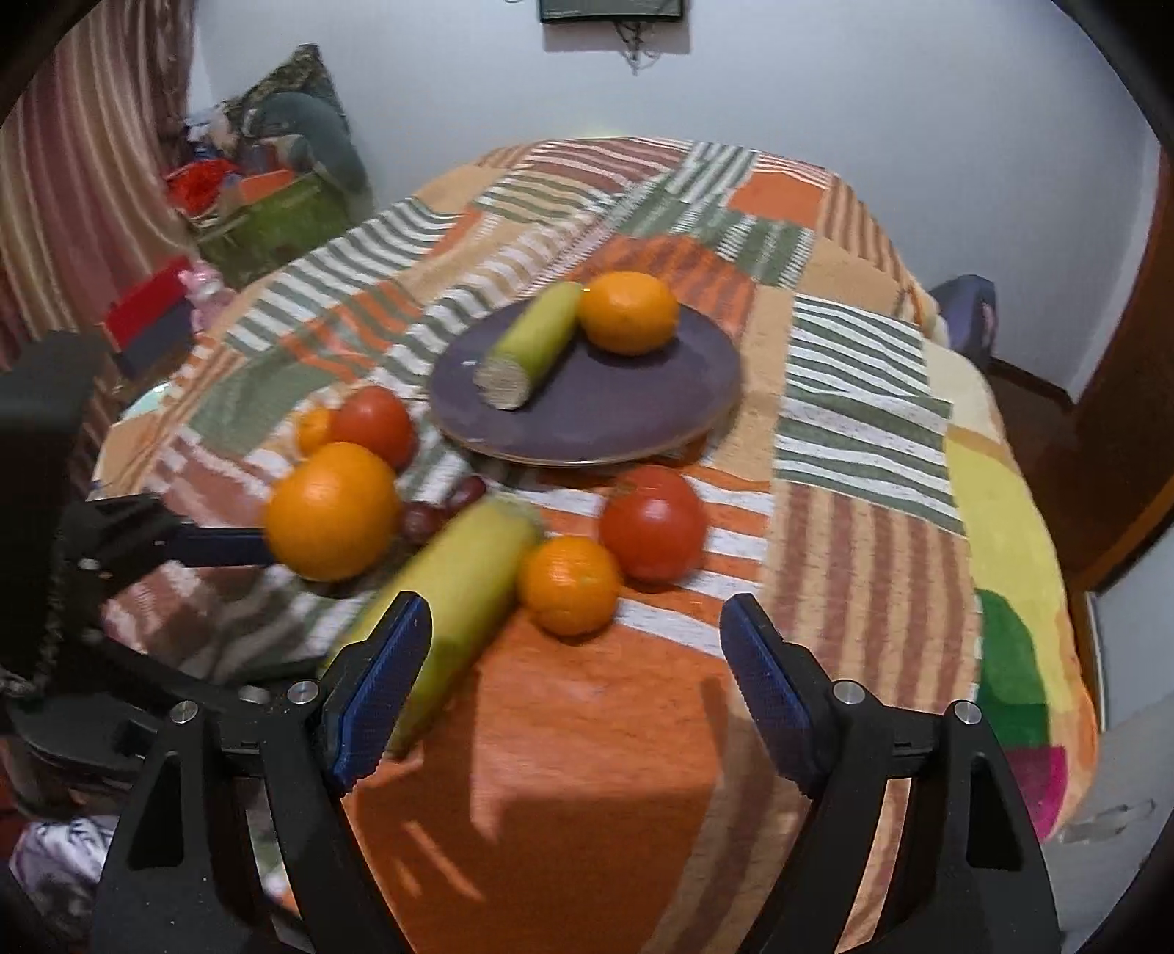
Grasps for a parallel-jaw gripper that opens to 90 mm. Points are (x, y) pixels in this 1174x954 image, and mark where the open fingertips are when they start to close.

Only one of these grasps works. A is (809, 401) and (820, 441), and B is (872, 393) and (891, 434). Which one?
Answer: B

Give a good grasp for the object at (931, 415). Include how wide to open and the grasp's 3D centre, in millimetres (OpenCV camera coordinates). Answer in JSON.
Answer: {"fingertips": [[875, 387], [895, 440]], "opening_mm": 52, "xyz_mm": [203, -48, 243]}

